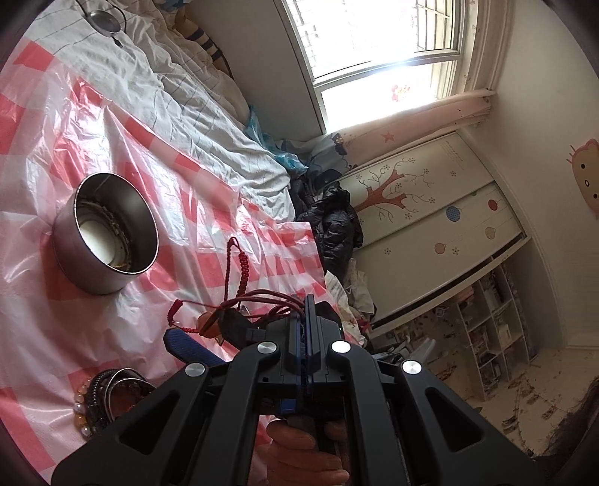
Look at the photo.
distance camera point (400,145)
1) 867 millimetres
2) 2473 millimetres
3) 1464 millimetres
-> 3)
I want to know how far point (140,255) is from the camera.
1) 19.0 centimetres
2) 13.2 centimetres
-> 1)
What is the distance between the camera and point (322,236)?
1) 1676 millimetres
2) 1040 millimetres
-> 2)
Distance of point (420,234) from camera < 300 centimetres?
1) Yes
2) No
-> 1)
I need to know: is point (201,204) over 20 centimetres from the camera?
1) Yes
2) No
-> 1)
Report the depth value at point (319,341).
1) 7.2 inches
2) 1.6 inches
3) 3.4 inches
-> 3)
